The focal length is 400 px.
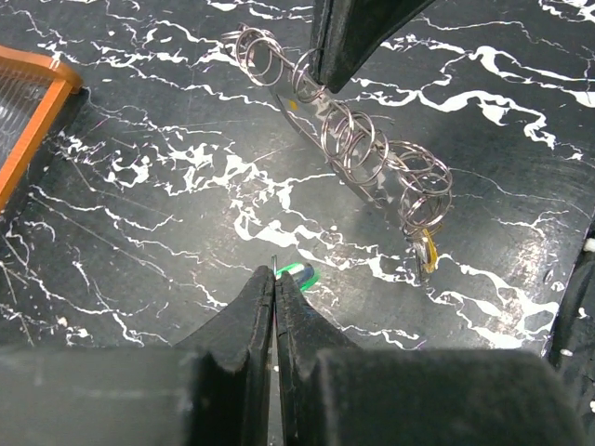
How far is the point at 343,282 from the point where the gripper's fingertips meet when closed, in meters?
0.133

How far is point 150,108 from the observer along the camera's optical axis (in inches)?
14.08

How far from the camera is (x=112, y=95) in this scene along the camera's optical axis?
372 millimetres

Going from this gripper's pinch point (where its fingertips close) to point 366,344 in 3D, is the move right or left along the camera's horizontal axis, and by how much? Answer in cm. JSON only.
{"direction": "right", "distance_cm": 5.3}

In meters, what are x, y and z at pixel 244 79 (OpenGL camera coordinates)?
(-0.046, 0.124, -0.347)

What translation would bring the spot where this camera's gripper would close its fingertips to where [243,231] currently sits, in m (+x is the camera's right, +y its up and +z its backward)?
(-0.032, 0.013, -0.151)

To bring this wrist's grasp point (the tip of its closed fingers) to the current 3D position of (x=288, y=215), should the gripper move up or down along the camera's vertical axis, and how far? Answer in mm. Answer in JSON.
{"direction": "up", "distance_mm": 25}

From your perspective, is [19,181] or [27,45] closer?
[19,181]

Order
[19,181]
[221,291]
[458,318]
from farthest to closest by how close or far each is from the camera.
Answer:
[19,181], [221,291], [458,318]

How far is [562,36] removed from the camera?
0.303 meters

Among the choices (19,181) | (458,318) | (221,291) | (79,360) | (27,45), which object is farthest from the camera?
(27,45)

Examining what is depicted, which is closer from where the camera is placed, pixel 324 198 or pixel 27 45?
pixel 324 198

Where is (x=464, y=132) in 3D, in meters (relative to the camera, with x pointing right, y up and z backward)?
(0.119, 0.065, -0.293)

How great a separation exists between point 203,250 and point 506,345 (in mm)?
211

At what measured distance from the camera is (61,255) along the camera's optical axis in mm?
324

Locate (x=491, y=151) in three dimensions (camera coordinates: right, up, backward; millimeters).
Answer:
(135, 49, -285)

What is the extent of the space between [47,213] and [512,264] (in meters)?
0.367

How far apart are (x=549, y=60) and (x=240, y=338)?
32.5 centimetres

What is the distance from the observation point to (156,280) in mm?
301

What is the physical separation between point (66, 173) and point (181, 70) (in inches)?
5.53

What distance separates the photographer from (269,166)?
314mm

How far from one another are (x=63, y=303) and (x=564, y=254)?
0.359 m

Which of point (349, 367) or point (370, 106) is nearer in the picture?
point (349, 367)

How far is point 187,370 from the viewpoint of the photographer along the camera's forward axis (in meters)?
0.032

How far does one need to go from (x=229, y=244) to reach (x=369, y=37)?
18.1 cm

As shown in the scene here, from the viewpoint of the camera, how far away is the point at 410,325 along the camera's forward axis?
25.7 centimetres

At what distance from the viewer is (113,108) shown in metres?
0.367
